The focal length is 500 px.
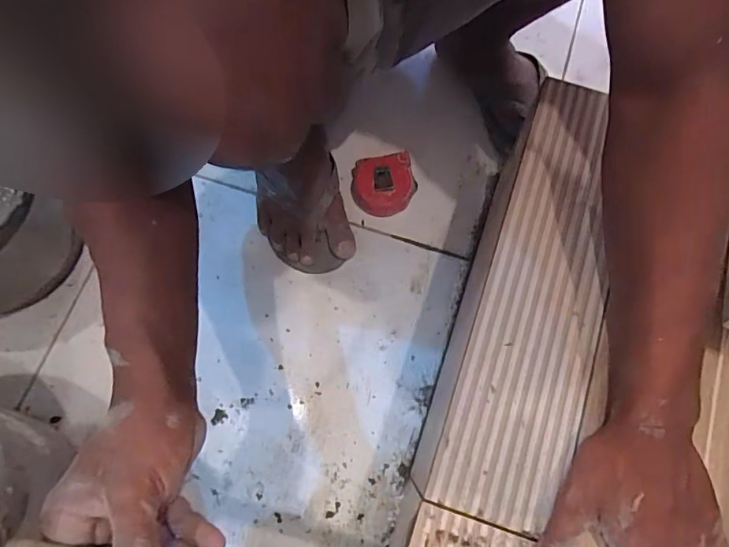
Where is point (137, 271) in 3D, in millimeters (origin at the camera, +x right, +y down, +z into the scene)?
(-163, -1, 370)

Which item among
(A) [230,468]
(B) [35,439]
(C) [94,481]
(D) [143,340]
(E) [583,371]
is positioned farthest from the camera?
(A) [230,468]

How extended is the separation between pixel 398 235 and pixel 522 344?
280mm

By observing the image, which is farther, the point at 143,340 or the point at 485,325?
the point at 485,325

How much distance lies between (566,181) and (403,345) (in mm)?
268

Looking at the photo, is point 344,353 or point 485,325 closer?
point 485,325

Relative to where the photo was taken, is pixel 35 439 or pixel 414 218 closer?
pixel 35 439

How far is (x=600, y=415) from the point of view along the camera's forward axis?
1.243 feet

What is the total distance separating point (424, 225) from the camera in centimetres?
64.4

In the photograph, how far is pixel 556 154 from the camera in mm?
449

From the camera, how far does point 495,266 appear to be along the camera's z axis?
0.42 metres

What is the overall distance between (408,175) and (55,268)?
0.42m

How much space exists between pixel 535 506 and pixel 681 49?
325 millimetres

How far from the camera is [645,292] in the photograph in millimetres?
331

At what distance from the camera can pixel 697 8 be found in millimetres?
280

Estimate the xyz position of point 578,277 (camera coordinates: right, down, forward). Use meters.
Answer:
(0.184, 0.003, 0.415)

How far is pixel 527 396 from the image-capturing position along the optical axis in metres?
0.39

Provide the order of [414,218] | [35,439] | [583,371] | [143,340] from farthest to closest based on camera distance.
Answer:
[414,218] > [35,439] > [583,371] > [143,340]

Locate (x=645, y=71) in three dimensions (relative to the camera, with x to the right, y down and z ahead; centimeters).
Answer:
(18.2, -13.1, 31.1)

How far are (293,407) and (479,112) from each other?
45.4cm

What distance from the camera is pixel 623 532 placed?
12.78 inches

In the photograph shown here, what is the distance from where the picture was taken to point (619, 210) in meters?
0.35

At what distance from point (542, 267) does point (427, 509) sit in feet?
0.70
